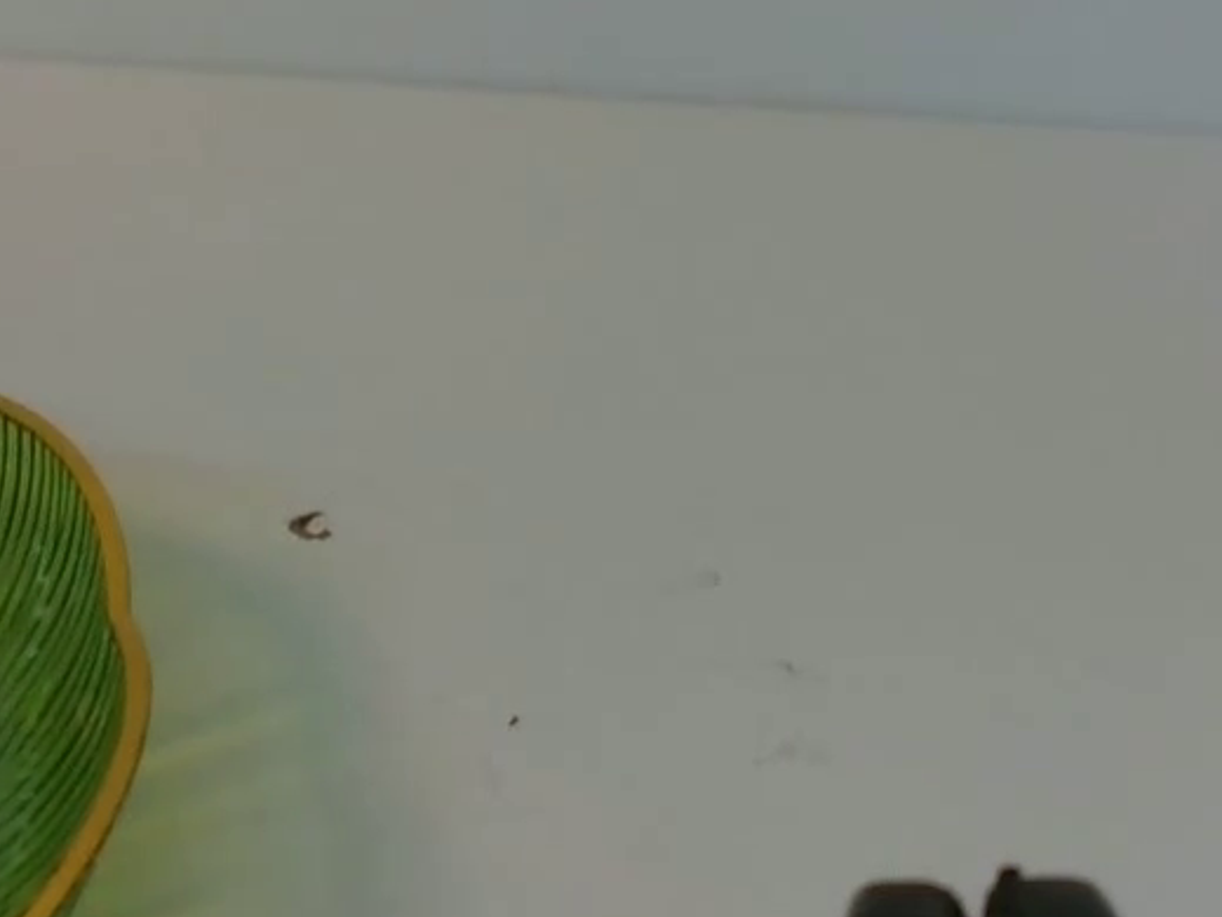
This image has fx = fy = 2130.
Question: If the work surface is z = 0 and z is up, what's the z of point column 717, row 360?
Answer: 0.000m

